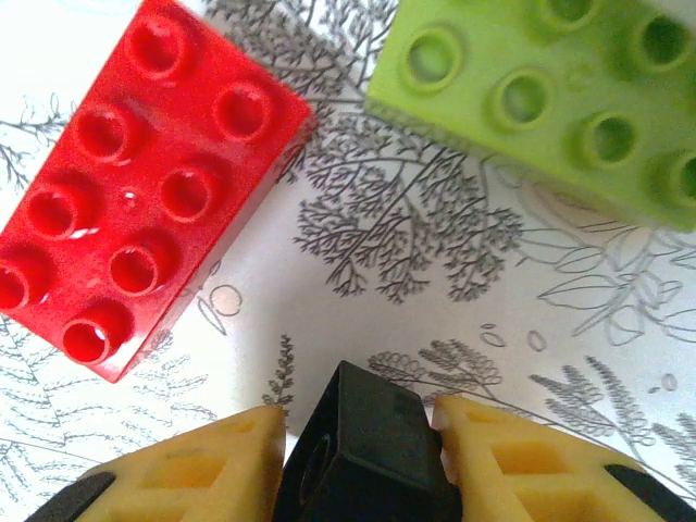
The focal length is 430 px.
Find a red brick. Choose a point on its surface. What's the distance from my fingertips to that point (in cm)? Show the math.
Where the fingertips would meet: pixel (356, 422), depth ~ 9.3 cm
Red brick: pixel (131, 185), depth ~ 7.2 cm
Forward = object depth - fingertip depth = 7.2 - 9.3 = -2.1 cm
Right of the fingertips ~ -3.9 cm
Down from the fingertips ~ -4.8 cm
Total distance = sqrt(forward**2 + right**2 + down**2) = sqrt((-2.1)**2 + (-3.9)**2 + (-4.8)**2) = 6.5 cm
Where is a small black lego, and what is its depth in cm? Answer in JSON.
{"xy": [370, 457], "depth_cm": 6.8}
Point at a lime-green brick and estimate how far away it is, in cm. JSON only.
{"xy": [544, 98], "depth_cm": 6.8}
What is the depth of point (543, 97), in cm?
6.8
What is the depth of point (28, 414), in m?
0.102
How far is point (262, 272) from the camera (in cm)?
9.5
